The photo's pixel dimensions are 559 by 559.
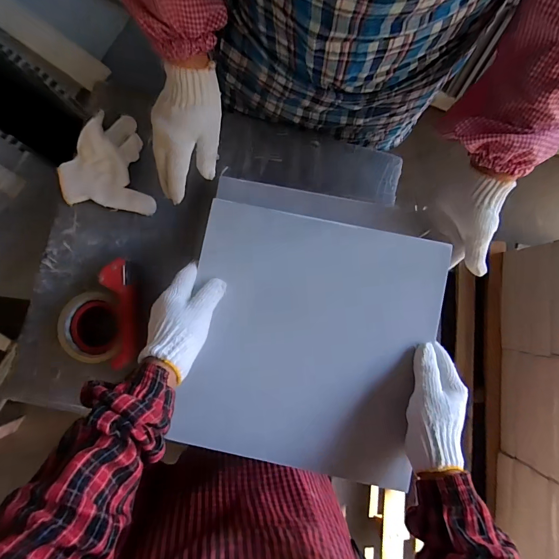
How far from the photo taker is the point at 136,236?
523mm

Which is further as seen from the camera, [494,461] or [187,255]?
[494,461]

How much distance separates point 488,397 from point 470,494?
0.944 m

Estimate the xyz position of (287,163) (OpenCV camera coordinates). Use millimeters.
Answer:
(13, -185, 545)

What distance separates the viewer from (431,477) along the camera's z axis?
337 mm

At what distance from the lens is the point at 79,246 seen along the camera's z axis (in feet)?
1.685

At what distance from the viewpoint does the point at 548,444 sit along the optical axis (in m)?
0.920

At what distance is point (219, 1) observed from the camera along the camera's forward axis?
1.124ft

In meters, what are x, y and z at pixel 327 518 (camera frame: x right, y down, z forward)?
(0.074, 0.369, 0.527)

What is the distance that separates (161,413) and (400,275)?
0.311 m

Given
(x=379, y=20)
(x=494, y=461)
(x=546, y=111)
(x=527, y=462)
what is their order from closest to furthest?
(x=379, y=20), (x=546, y=111), (x=527, y=462), (x=494, y=461)

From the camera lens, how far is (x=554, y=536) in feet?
2.932

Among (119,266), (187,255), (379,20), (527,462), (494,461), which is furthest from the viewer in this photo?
(494,461)

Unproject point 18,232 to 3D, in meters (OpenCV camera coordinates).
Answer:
(-0.509, -0.091, 0.668)

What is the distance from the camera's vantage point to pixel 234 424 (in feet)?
1.400

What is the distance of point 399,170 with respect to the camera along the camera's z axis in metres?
0.562

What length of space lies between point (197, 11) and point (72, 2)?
546 millimetres

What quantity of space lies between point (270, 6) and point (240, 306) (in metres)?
0.319

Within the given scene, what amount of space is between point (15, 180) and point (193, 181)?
0.405m

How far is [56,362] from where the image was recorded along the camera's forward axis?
1.629 feet

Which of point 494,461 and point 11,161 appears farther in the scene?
point 494,461

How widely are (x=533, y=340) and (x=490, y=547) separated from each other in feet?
2.888

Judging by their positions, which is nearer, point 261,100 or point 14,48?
point 261,100
